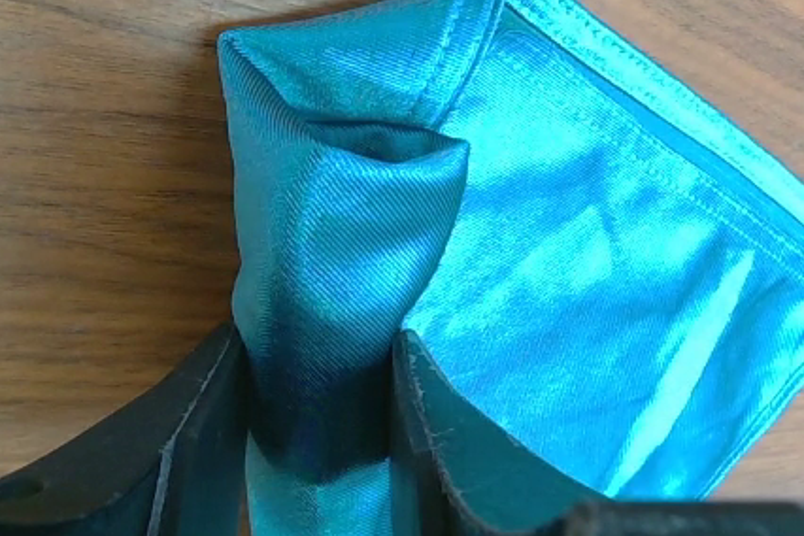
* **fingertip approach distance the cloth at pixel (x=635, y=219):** 0.04 meters.
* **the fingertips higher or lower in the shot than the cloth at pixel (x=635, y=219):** Lower.
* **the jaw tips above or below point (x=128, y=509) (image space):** Above.
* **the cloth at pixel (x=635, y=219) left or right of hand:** Right.
